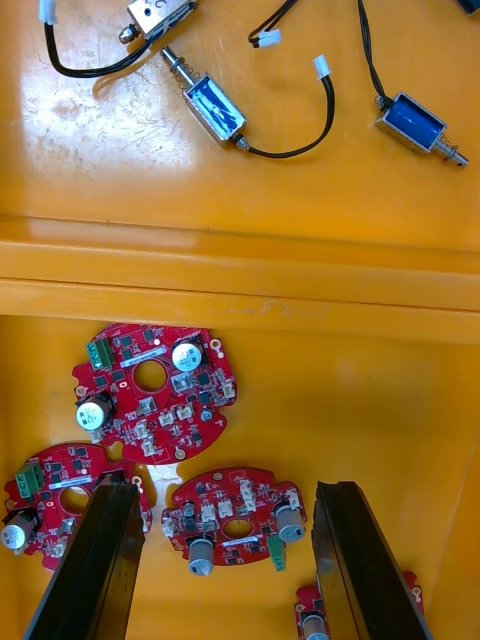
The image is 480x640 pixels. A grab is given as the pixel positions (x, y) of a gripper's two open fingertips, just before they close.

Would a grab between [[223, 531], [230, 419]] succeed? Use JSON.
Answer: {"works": false, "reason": "slips"}

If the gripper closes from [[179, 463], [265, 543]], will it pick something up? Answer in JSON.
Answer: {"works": false, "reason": "finger_hits_object"}

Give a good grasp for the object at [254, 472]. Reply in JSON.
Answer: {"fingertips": [[218, 557], [232, 449]]}

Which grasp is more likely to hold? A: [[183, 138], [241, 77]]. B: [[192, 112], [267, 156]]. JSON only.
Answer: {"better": "A", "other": "finger_hits_object"}

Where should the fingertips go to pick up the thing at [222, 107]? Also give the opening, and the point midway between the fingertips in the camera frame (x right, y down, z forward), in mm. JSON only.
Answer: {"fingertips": [[174, 121], [227, 66]], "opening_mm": 37, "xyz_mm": [-15, -108, 195]}

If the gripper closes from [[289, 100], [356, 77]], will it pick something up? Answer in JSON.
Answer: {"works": true}

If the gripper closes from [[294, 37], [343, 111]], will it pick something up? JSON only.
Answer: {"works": false, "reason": "slips"}

